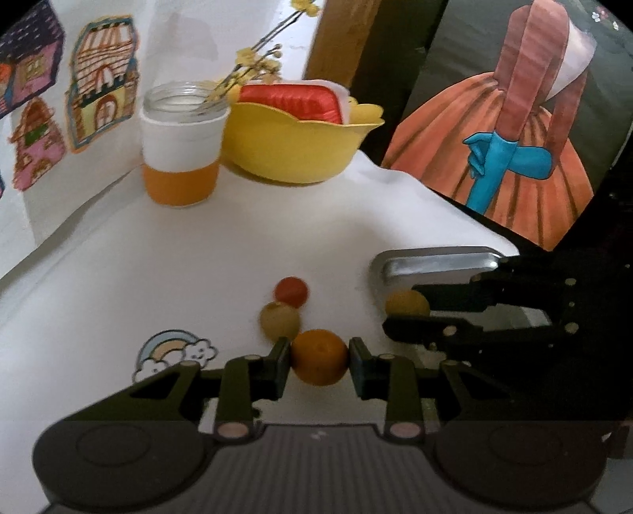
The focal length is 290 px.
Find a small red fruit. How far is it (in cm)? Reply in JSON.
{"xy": [292, 291], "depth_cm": 20.1}
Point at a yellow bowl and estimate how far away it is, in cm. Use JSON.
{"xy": [293, 146], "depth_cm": 26.3}
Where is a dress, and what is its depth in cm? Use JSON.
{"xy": [510, 130], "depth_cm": 51.0}
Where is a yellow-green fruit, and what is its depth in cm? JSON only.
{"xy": [280, 320], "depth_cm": 17.7}
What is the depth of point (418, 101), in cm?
53.8
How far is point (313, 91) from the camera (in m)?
0.254
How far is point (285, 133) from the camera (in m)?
0.246
